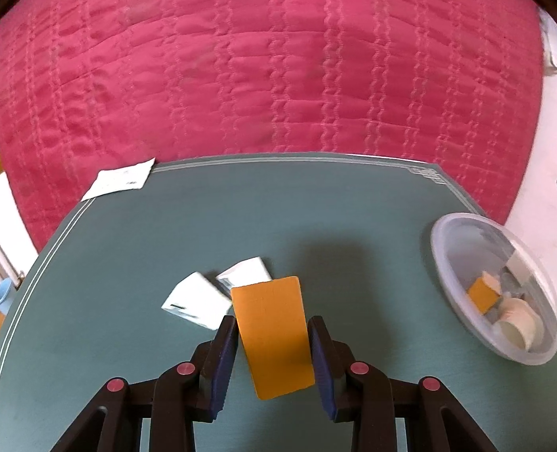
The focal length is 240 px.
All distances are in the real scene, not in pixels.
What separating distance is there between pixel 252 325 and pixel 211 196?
0.918ft

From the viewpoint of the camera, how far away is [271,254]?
0.819 feet

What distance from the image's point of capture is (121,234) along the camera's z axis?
0.917 ft

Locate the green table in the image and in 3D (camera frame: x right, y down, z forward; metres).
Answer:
(82,336), at (-0.189, 0.098, 0.158)

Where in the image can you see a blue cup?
(2, 295)

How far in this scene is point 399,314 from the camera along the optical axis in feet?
0.62

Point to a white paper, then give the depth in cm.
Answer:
[121,182], 39.0 cm

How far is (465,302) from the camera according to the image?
155 millimetres

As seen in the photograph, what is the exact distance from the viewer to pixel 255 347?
94 mm

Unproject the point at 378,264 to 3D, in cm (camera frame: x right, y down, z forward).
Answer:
(10.6, 3.8, 24.0)

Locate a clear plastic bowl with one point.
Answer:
[452,234]

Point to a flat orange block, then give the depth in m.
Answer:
(273, 337), 0.095 m

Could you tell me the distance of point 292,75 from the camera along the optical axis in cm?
40.0

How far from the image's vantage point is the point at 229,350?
8.7 centimetres

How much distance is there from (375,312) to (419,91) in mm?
491

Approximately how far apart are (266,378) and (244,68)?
1.543ft

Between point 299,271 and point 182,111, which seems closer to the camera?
point 299,271

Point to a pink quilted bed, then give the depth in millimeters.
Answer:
(254, 79), 399 millimeters

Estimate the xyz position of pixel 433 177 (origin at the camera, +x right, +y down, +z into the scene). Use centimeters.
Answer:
(32.3, -11.1, 43.1)

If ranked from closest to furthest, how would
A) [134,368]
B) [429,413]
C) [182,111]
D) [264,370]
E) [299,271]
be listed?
[429,413] < [264,370] < [134,368] < [299,271] < [182,111]

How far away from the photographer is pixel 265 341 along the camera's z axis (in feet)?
0.31

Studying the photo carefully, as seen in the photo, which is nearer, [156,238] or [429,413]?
[429,413]

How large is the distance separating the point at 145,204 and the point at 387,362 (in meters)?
0.37
